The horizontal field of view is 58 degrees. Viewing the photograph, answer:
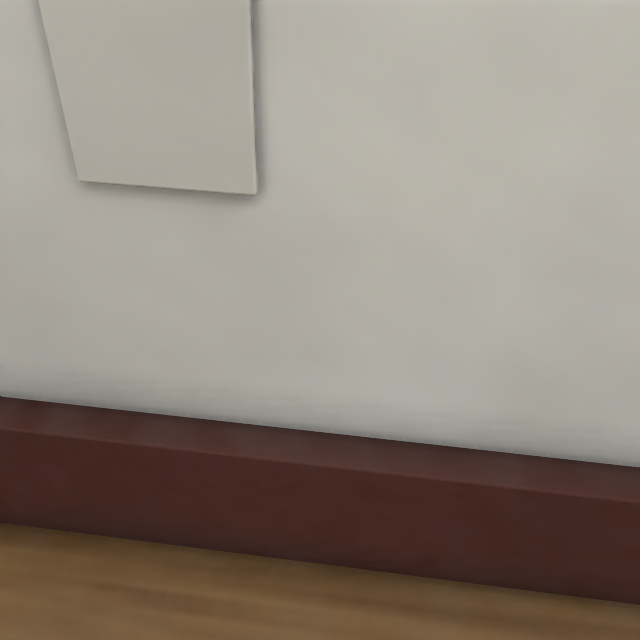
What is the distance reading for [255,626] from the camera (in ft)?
1.38

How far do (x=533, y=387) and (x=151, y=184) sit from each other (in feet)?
0.86

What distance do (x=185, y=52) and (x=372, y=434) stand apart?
26.9 cm

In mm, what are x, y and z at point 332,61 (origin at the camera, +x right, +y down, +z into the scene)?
(6, -120, 270)

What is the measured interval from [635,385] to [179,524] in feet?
1.12

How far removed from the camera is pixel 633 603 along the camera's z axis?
1.453 ft

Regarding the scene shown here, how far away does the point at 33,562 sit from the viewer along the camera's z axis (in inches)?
17.96

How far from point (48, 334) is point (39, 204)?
99 millimetres

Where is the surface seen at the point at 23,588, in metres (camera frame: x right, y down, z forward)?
(-0.225, 0.204, 0.439)

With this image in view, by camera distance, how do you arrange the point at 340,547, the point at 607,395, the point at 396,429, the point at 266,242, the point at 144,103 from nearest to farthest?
the point at 144,103, the point at 266,242, the point at 607,395, the point at 396,429, the point at 340,547

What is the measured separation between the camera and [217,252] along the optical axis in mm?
338

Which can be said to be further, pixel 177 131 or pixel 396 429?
pixel 396 429

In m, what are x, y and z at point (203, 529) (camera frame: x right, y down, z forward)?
(-0.091, 0.164, 0.453)

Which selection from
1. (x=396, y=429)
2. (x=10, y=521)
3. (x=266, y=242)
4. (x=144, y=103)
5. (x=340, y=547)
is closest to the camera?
(x=144, y=103)

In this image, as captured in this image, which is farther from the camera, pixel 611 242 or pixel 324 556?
pixel 324 556

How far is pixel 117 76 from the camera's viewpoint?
281 millimetres

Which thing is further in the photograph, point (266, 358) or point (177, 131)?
point (266, 358)

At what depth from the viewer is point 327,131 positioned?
0.949ft

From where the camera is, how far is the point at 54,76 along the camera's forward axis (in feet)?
0.94

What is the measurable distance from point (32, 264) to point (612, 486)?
0.40 m

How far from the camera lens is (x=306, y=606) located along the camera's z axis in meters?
0.43

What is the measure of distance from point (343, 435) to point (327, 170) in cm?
19.7

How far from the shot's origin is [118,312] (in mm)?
374
